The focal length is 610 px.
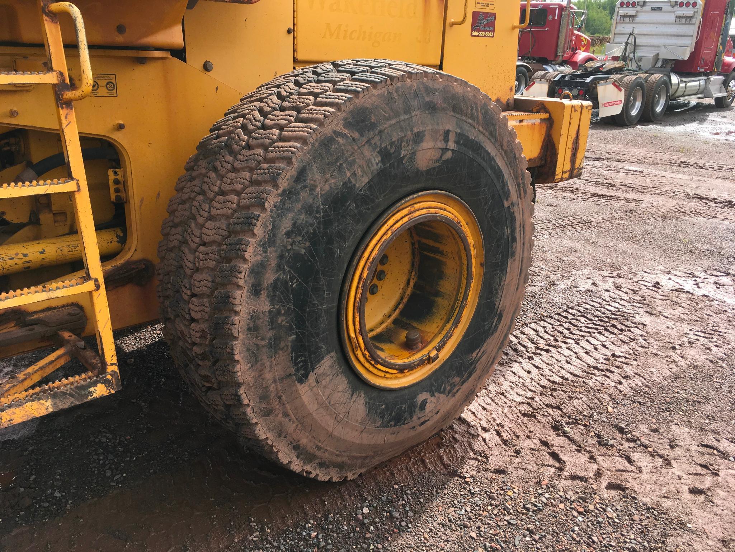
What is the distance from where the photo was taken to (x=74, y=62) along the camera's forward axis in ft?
6.82

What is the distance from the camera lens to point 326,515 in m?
2.39

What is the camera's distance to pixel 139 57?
2.19 m

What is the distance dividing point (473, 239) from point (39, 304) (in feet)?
5.49

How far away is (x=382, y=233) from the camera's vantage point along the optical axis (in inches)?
86.0

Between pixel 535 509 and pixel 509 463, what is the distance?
299 millimetres

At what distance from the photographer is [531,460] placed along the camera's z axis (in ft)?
9.11

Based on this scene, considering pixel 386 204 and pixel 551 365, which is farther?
pixel 551 365

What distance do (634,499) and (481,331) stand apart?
36.8 inches

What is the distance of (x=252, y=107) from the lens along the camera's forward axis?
2113mm

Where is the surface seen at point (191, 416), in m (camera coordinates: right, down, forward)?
(-0.86, 0.69, 2.98)

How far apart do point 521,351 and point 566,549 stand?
1632 millimetres

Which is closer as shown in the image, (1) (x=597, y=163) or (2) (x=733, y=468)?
(2) (x=733, y=468)

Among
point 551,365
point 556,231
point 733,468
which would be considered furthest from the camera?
point 556,231

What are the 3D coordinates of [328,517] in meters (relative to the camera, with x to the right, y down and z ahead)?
(-0.15, 0.94, 2.38)

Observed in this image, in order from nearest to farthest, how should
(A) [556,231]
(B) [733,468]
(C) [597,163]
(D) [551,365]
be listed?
(B) [733,468] < (D) [551,365] < (A) [556,231] < (C) [597,163]

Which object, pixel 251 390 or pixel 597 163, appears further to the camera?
pixel 597 163

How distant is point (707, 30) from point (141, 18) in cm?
1759

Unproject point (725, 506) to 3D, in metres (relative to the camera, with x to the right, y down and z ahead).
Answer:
(1.49, 0.96, 2.54)

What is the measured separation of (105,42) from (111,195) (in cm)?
59

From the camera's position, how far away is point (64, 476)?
257 centimetres

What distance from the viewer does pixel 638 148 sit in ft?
36.7

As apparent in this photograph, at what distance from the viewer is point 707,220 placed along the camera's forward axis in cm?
662
